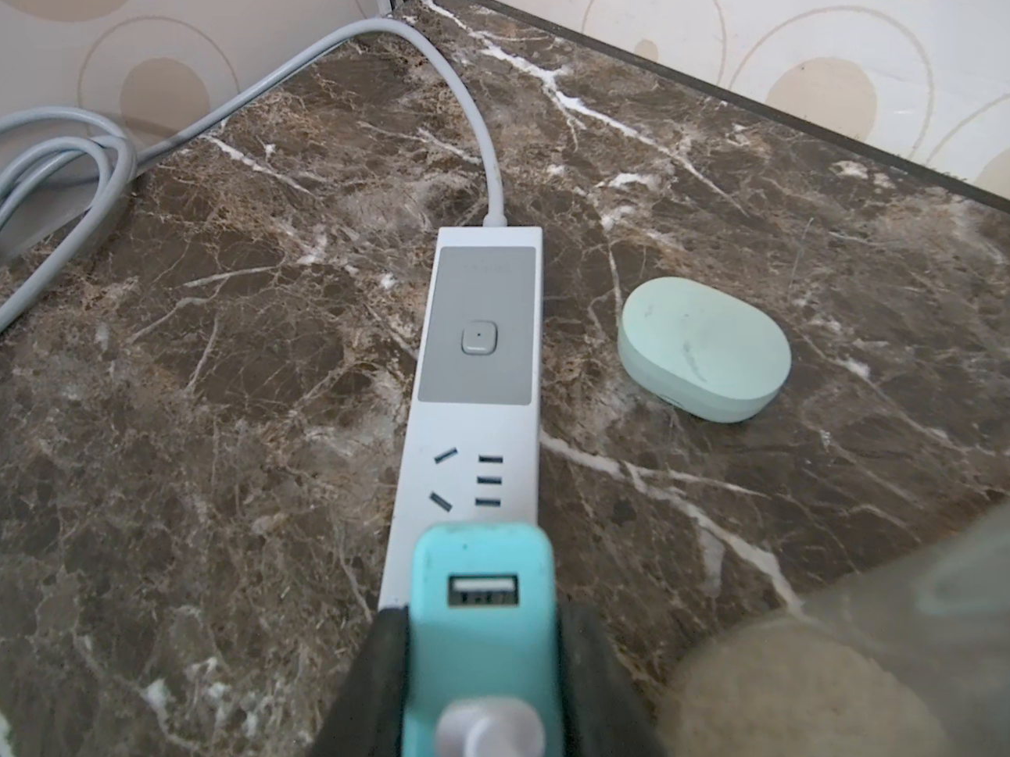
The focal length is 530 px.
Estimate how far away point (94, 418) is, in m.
0.220
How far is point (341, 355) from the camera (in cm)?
22.6
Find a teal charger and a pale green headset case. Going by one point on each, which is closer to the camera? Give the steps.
Teal charger: pixel (480, 601), depth: about 9.0 cm
Pale green headset case: pixel (703, 349), depth: about 18.4 cm
Depths: 9.0 < 18.4
Closer: teal charger
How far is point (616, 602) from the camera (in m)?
0.168
